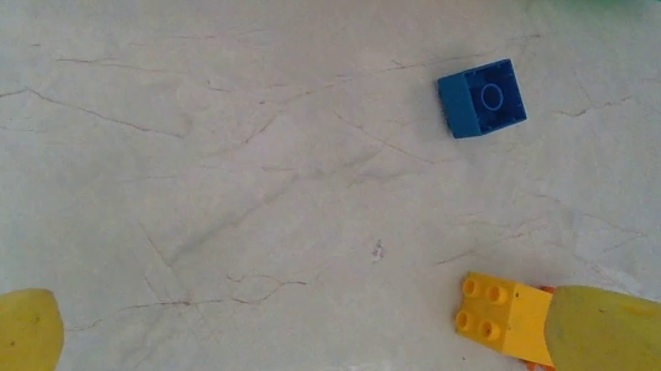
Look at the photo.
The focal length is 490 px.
**Question:** Suppose the blue brick at pixel column 480, row 98 moved straight down the image without any sideways drift. Would it end up in the left half of the frame?
**Answer:** No.

**Question:** If paint floods the photo upward from the bottom, does the yellow brick at pixel column 501, row 314 stay clear of it longer than the blue brick at pixel column 480, row 98?
**Answer:** No.

